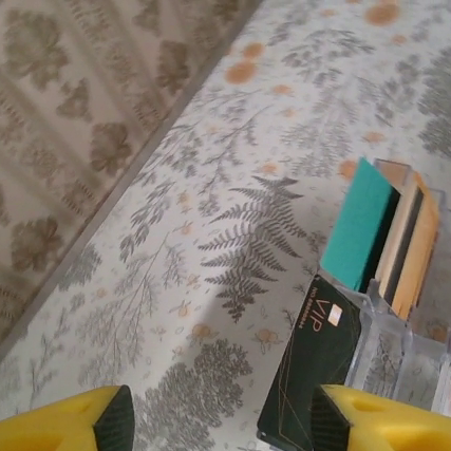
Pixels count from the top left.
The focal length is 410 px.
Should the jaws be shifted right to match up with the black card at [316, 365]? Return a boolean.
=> True
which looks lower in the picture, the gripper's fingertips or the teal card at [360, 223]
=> The gripper's fingertips
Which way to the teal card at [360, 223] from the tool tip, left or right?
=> right
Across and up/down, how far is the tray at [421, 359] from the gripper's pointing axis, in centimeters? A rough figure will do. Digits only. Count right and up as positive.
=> +15, -13
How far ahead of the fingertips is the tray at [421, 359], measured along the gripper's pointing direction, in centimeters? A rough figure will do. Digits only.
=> 17
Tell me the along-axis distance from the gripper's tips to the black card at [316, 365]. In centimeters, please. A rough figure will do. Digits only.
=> 11
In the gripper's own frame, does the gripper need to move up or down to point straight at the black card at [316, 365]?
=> down
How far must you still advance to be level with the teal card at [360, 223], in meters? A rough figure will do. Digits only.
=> 0.18
